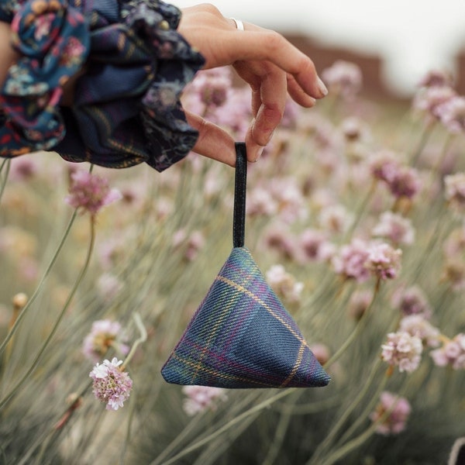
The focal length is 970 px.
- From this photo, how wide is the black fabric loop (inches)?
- 0.3 inches
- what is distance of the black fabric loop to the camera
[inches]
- 27.8 inches
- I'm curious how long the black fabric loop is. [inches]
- 3.0 inches
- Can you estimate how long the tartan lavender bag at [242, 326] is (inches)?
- 6.7 inches
